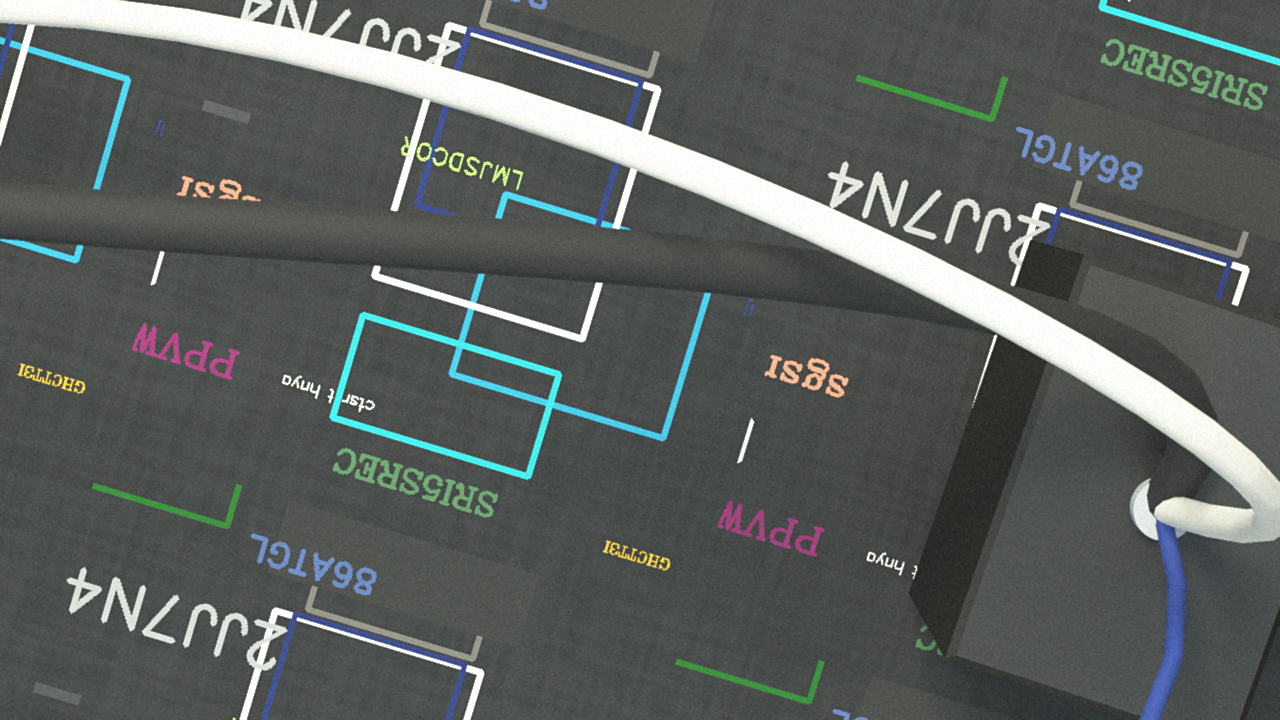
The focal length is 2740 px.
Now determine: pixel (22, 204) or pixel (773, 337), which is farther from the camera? Pixel (773, 337).
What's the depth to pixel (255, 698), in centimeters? About 78.7 cm.
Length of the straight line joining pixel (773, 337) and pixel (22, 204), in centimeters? About 28.6 cm.
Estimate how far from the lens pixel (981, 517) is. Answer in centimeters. About 70.0 cm.
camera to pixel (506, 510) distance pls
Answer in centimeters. About 78.3 cm.
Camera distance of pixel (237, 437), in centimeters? About 78.1 cm.
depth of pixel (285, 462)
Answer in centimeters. About 78.2 cm.
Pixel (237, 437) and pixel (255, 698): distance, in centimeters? About 7.6 cm.
